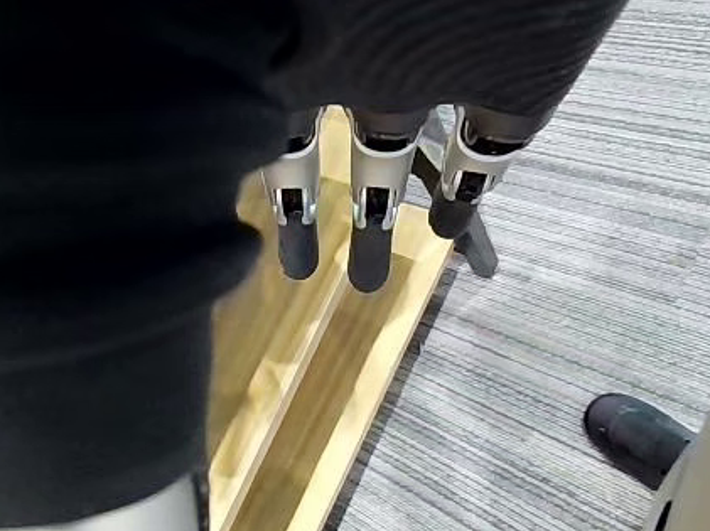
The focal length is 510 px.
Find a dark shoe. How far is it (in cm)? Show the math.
Pixel: (633, 432)
Edges: (613, 463), (650, 406)
Size in the image = √((650 − 613)² + (463 − 406)²) = 68 px
Physical size ≈ 6.3 cm
Depth = focal length × physical size ÷ size in the image = 510 × 6.3 ÷ 68 = 47.2 cm
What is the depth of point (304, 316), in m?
0.36
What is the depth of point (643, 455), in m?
0.46
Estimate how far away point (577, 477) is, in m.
0.49
